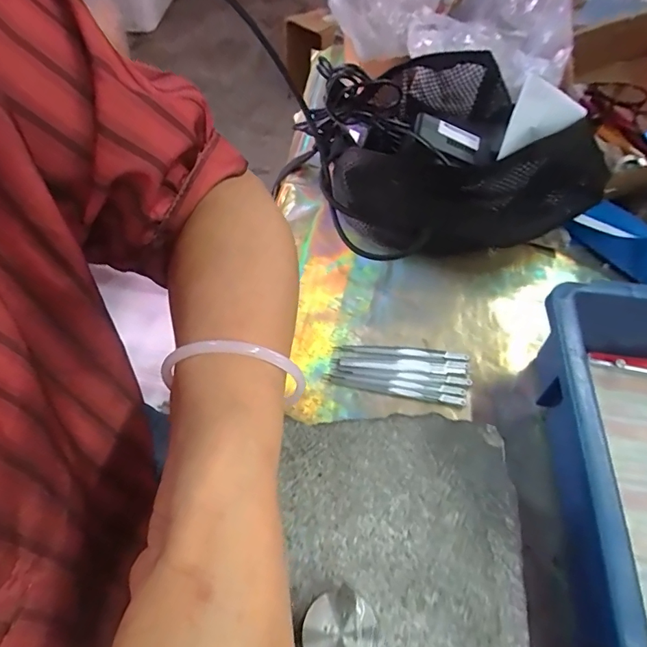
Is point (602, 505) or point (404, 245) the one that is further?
point (404, 245)

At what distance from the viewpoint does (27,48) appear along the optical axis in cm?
17.6

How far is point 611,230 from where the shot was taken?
0.39m

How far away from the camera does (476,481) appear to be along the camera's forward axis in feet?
0.80

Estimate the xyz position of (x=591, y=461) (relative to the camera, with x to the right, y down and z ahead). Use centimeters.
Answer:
(14.4, 7.4, 23.3)

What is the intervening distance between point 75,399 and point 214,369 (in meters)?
0.14

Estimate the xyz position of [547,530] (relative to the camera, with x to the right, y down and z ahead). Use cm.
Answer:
(14.4, 13.3, 27.9)

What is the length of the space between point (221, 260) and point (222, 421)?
0.09 metres

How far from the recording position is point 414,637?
204 mm

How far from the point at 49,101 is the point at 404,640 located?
0.944 ft

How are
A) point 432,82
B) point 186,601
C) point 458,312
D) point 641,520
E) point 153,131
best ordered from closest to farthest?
point 186,601 < point 153,131 < point 641,520 < point 458,312 < point 432,82

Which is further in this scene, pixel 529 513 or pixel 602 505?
pixel 529 513

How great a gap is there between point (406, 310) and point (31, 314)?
273mm

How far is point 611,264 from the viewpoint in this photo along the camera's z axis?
1.339 feet

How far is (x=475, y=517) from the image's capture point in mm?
234

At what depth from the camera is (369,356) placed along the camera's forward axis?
35.2 cm

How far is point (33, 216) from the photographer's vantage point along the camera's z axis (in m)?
0.20

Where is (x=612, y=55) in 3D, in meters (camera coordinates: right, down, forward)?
(0.293, -0.272, 0.441)

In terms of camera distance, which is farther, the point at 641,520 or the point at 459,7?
the point at 459,7

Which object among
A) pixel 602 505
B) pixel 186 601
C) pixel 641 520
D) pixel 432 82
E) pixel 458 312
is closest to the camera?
pixel 186 601

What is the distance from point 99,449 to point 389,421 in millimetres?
191

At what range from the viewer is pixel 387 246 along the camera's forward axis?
1.384 ft

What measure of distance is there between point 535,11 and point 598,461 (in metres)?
0.43
